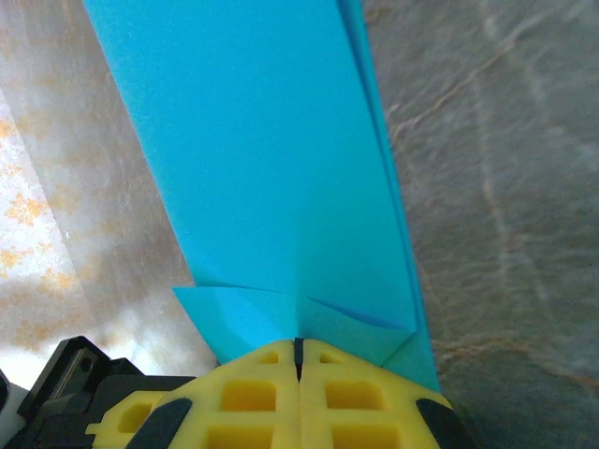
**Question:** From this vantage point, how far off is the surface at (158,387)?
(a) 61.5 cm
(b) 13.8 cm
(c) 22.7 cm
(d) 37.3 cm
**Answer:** (b)

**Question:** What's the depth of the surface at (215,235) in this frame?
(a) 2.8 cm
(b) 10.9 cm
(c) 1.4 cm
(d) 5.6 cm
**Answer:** (b)

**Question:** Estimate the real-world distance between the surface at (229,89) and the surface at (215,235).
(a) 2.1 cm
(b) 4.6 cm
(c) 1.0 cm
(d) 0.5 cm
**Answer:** (b)

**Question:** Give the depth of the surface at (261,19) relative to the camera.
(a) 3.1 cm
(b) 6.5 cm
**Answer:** (b)

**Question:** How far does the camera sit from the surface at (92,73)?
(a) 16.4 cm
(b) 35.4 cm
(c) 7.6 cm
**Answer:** (a)

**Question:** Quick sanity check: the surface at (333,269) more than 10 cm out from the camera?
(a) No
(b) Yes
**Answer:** (a)

